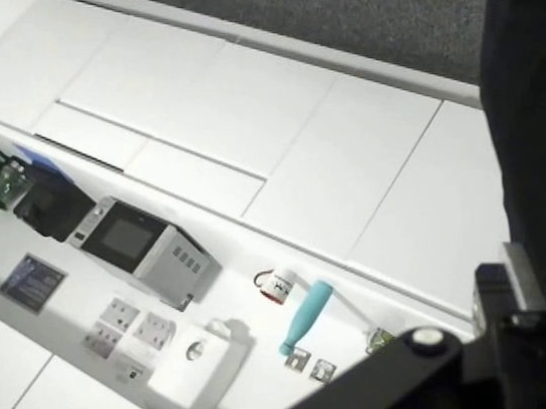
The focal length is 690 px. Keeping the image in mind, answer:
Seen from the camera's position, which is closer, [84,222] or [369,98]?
[369,98]

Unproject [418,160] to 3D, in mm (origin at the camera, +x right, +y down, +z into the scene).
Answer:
(494, -149, 2288)

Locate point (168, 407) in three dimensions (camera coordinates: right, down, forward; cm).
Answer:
(-38.5, 77.9, 274.6)

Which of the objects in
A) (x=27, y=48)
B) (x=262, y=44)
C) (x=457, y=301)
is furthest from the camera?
(x=27, y=48)

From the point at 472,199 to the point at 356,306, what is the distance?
55.6 cm

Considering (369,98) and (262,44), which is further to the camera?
(262,44)

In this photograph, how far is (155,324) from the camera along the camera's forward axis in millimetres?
3061

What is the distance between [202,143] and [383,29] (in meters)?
0.812

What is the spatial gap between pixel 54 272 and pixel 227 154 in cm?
126.5

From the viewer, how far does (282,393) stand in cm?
266.8

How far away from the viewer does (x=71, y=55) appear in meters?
3.314

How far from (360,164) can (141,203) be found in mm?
944

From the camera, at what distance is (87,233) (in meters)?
2.962

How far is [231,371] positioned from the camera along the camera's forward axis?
2.759m

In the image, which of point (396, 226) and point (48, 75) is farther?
point (48, 75)

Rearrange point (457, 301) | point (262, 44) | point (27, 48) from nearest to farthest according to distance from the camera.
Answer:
point (457, 301)
point (262, 44)
point (27, 48)

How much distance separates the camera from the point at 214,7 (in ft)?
10.198

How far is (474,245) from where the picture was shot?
2.046 metres

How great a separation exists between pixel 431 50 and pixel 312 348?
1.229 metres

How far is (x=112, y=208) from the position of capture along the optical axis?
298.5 cm

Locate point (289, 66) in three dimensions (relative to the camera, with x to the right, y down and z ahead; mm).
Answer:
(75, -548, 2765)

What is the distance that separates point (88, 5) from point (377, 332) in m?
2.133

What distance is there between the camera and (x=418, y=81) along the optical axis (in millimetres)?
2529
